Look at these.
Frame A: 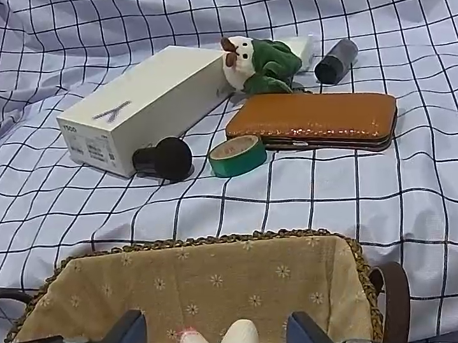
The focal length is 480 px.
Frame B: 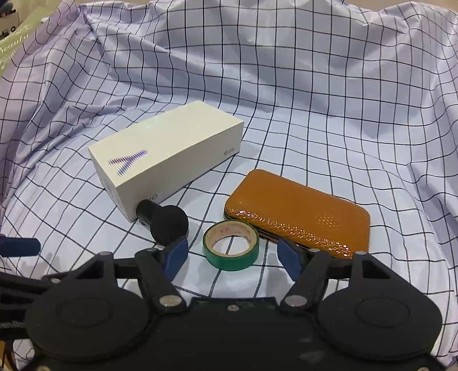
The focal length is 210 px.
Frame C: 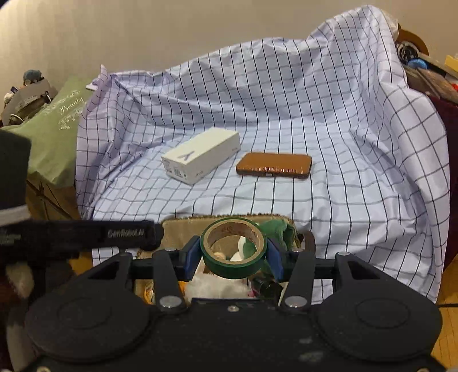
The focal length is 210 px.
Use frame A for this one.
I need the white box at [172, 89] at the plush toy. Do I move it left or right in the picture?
right
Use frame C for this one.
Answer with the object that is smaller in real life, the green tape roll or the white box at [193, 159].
green tape roll
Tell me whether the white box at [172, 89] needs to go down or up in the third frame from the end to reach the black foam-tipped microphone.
down
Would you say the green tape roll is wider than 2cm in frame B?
Yes.
